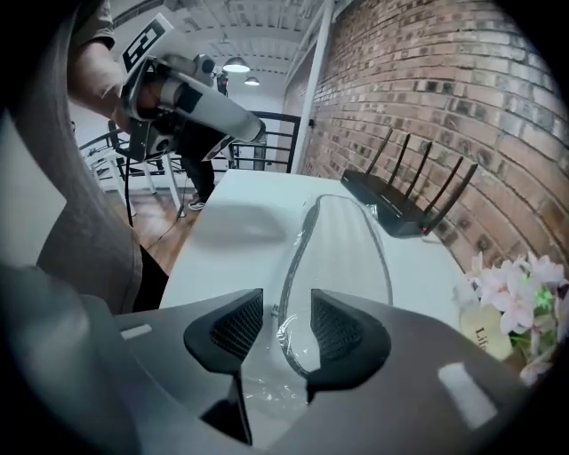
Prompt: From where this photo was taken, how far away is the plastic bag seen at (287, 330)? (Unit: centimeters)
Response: ~10.5 centimeters

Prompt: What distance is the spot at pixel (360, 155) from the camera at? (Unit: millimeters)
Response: ~646 millimeters

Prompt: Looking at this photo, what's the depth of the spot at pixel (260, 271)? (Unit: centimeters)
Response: ~14.7 centimeters

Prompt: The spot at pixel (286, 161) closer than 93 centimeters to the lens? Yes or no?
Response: no

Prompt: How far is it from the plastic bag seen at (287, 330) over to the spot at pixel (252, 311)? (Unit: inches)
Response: ~1.7 inches

